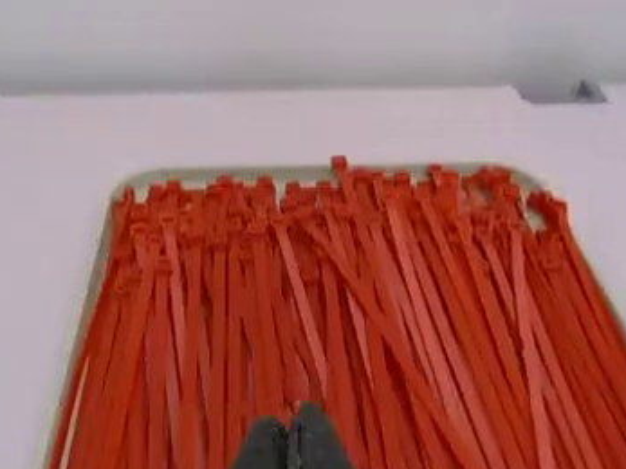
**What's the z-distance of the surface at (534, 132) from the camera?
A: 51 cm B: 12 cm C: 25 cm**
A

**What's the z-distance of the surface at (403, 27) from the camera?
A: 36 cm B: 55 cm**
B

**What's the z-distance of the surface at (493, 92) from the camera?
A: 56 cm B: 20 cm C: 33 cm**
A

**What's the z-distance of the surface at (433, 56) from the camera?
A: 81 cm B: 57 cm**
B

**What's the z-distance of the surface at (397, 145) from the camera?
A: 106 cm B: 49 cm**
B

**What's the z-distance of the surface at (590, 215) from the camera?
A: 44 cm B: 111 cm C: 70 cm D: 27 cm**
A

**How far from the camera would you say the surface at (163, 432) is?
A: 29 cm B: 15 cm C: 57 cm D: 112 cm**
A

